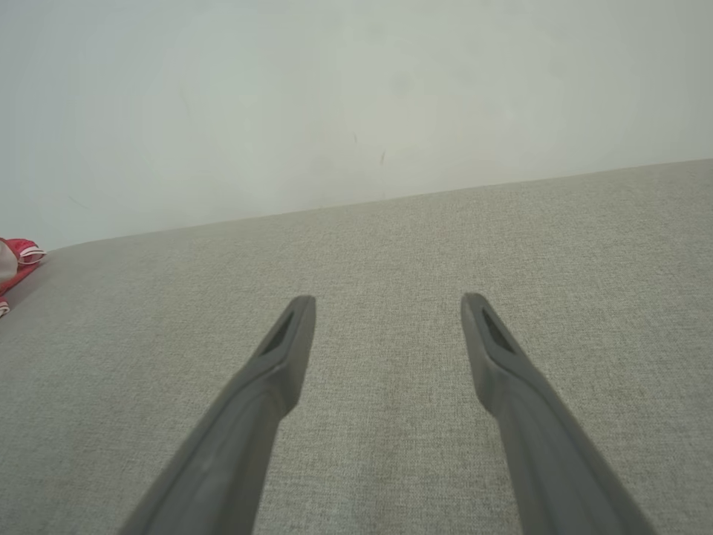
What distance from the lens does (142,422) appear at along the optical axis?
224 mm

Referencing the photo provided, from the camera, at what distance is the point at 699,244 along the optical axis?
218 mm

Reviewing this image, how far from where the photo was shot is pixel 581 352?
17.7 centimetres

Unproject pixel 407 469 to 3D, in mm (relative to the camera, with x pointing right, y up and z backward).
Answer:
(23, -93, -158)

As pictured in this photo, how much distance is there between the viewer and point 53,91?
0.608 metres

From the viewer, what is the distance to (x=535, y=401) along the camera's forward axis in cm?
6.7

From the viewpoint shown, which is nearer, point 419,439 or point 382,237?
point 419,439

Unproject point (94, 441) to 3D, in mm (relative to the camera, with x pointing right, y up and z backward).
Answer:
(-156, -104, -224)

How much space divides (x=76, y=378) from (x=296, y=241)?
7.95 inches

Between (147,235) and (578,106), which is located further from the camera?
(147,235)

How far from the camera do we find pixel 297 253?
344 mm

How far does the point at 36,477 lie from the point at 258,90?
490mm

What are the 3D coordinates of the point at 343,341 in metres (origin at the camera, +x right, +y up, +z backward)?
(-0.008, -0.047, -0.230)

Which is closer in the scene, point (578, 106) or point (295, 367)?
point (295, 367)

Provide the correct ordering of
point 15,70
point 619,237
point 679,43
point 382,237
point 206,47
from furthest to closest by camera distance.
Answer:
point 15,70, point 206,47, point 679,43, point 382,237, point 619,237

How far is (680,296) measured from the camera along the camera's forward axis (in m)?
0.188

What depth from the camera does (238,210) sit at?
656mm

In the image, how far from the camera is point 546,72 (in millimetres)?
439

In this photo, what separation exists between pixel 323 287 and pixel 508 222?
16.3 centimetres

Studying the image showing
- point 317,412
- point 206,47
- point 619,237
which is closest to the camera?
point 317,412

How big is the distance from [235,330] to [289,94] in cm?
38.4

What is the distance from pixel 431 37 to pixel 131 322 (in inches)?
17.59

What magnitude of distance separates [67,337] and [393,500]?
0.312m
